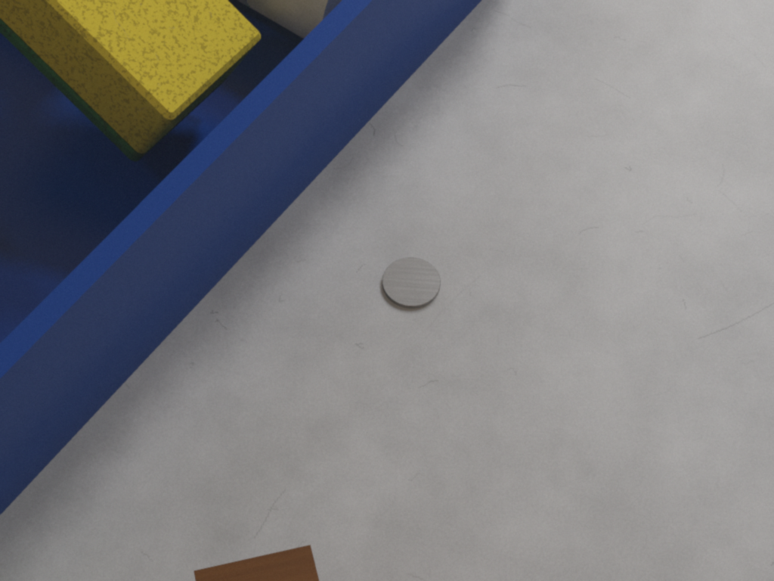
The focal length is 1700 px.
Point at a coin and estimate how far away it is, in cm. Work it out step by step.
Pixel: (411, 282)
Endpoints: (382, 282), (440, 282)
Apparent size = 440 − 382 = 58 px
Actual size ≈ 2.3 cm
Depth = focal length × actual size / apparent size = 1700 × 2.3 / 58 = 67.4 cm
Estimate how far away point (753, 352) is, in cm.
66.0
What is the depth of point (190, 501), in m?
0.620
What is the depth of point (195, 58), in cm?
65.0
